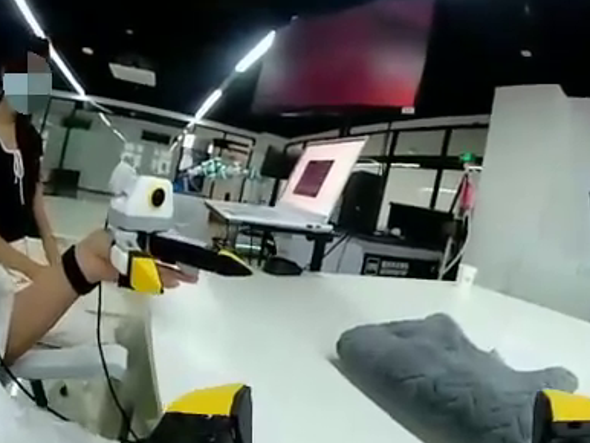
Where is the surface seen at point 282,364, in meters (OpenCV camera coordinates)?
(-0.021, 0.155, 0.332)

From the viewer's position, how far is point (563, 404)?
6.0cm

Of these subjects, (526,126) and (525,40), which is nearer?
(525,40)

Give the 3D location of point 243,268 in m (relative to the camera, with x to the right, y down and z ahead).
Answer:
(-0.063, 0.055, 0.384)

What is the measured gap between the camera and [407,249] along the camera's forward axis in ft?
8.438

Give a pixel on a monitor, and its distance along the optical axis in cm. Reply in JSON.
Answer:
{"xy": [320, 177], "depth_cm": 88.2}

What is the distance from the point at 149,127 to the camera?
580.7cm

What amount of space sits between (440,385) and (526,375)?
110 millimetres

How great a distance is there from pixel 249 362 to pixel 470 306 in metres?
0.661

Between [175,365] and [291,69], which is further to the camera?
[291,69]

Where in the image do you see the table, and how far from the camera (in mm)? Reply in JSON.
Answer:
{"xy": [274, 323], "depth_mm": 454}

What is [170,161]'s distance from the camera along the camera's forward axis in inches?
236.91

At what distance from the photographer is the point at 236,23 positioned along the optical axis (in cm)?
319.4

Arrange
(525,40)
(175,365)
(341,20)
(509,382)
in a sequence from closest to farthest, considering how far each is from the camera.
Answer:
(509,382), (175,365), (341,20), (525,40)

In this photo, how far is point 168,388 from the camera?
9.67 inches

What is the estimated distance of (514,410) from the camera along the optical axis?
0.169 meters

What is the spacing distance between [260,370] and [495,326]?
1.778 ft

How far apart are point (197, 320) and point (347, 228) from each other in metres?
2.668

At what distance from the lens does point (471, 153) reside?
347.1 centimetres
